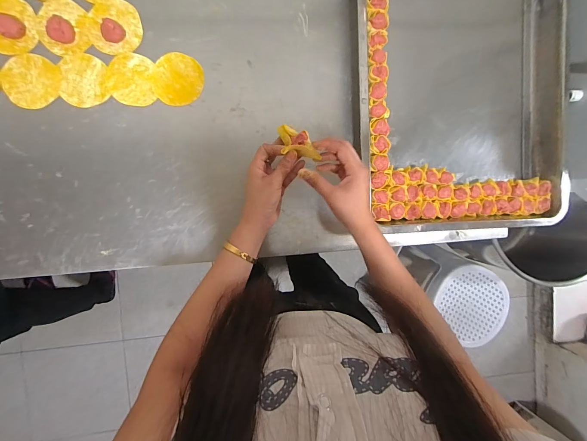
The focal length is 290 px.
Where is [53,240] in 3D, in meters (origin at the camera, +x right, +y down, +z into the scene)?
(-0.390, 0.032, 0.479)

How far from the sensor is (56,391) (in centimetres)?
121.5

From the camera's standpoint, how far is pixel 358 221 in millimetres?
394

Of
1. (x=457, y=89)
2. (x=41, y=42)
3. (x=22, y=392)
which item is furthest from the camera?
(x=22, y=392)

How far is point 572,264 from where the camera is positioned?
86.0cm

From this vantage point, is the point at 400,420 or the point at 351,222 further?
the point at 351,222

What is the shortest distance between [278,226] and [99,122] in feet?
1.117

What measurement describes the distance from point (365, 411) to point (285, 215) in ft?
1.187

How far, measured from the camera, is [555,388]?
1.354 meters

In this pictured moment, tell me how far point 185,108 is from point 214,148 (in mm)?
79

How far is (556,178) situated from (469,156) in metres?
0.156

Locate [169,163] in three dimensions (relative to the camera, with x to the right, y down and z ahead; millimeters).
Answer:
(-208, -97, 496)

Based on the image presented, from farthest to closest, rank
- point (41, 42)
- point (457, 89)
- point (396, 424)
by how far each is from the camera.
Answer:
point (457, 89) > point (41, 42) > point (396, 424)

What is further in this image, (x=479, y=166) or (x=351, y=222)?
(x=479, y=166)

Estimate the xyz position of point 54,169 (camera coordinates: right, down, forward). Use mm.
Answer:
(-385, -82, 476)

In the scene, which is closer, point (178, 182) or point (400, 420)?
point (400, 420)

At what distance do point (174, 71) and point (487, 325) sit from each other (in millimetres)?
1119

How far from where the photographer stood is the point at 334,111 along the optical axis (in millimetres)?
529

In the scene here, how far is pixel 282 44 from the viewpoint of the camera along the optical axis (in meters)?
0.508

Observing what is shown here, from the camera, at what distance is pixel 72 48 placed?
46.6cm

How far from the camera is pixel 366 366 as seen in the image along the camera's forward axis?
22.8 centimetres

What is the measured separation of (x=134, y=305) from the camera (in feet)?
4.138

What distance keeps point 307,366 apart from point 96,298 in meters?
1.144
